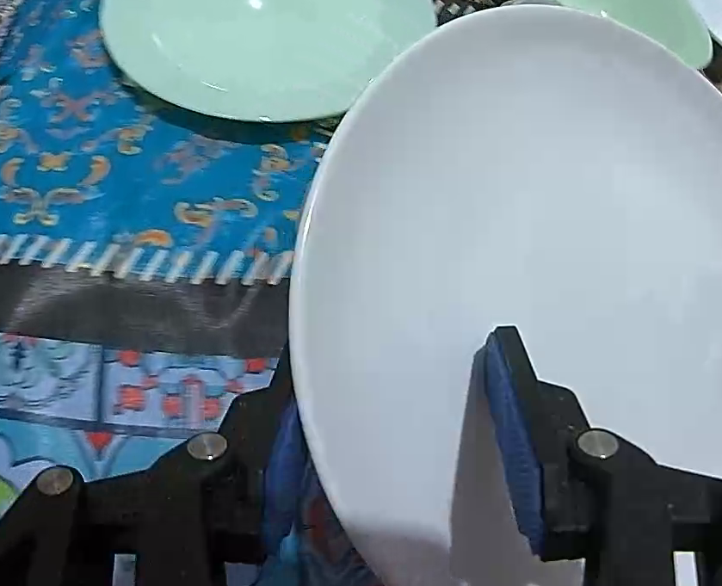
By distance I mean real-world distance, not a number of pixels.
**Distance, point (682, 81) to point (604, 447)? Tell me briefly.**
Roughly 14.3cm.

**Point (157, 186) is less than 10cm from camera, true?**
no

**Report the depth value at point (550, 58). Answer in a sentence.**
I'd estimate 13.8cm.

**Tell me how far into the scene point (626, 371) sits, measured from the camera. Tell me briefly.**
Around 13.8cm.

